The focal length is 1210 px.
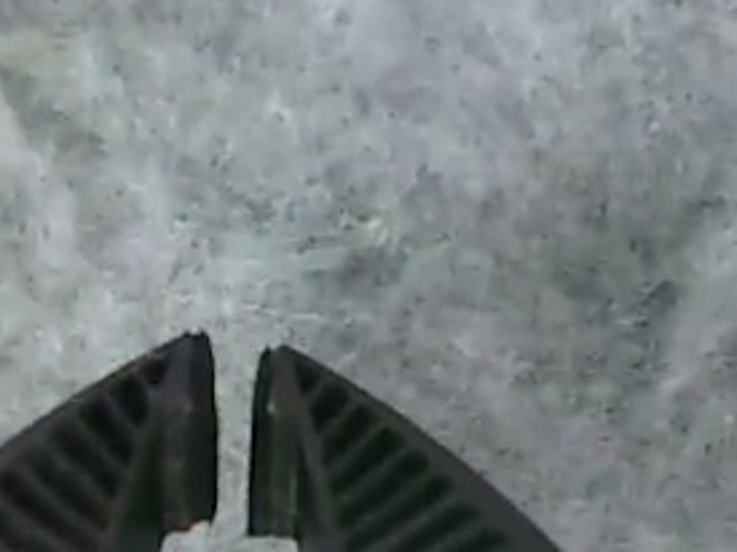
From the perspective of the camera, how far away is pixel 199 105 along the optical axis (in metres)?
0.151

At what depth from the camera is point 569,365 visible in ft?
0.531

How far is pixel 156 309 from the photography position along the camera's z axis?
15.4 cm

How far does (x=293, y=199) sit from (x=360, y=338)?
0.066 feet

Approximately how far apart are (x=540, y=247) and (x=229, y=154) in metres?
0.042

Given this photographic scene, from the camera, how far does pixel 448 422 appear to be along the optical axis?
0.529 feet

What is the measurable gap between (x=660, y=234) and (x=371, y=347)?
0.134ft

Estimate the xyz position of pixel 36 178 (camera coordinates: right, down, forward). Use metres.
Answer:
(-0.042, -0.012, 0.150)

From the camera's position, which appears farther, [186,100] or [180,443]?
[186,100]

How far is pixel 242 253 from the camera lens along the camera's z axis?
0.507 feet

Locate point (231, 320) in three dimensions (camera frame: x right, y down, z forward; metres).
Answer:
(-0.018, 0.006, 0.155)

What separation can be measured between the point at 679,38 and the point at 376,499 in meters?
0.081

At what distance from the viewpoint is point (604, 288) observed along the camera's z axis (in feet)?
0.528

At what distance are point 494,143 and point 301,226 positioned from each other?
1.07 inches

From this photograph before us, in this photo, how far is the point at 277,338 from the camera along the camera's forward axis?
0.157 meters

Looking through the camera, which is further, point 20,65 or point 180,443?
point 20,65

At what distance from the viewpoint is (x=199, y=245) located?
0.504 feet

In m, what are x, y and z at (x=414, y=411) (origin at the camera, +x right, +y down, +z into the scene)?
(0.006, 0.018, 0.161)

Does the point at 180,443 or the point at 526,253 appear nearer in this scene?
the point at 180,443

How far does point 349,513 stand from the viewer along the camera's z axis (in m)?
0.108

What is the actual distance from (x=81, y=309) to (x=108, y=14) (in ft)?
0.123
